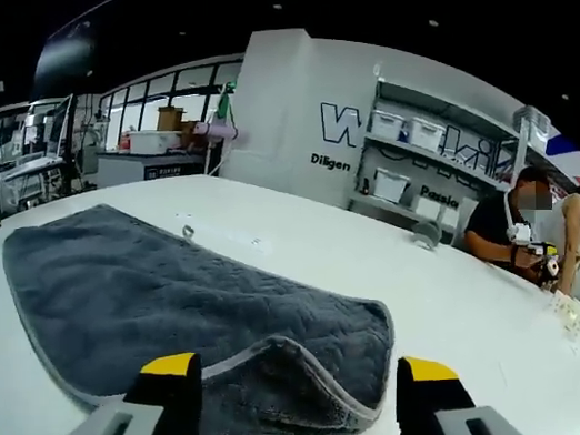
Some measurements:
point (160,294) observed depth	0.237 m.
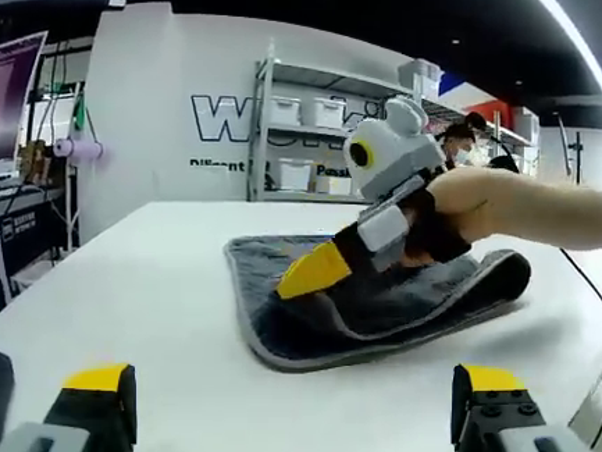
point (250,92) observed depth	2.947 m.
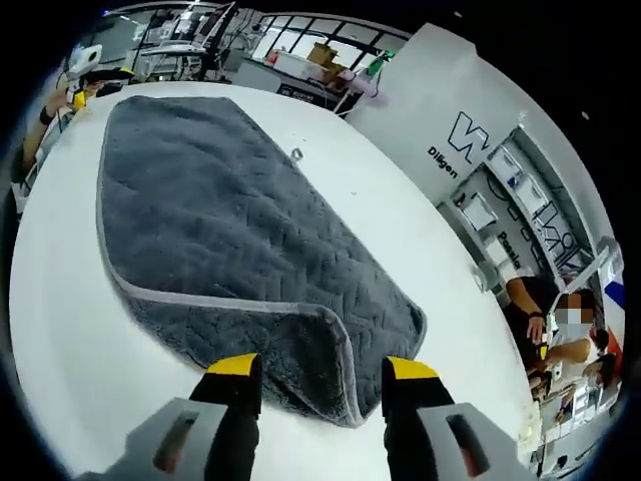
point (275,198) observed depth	0.266 m.
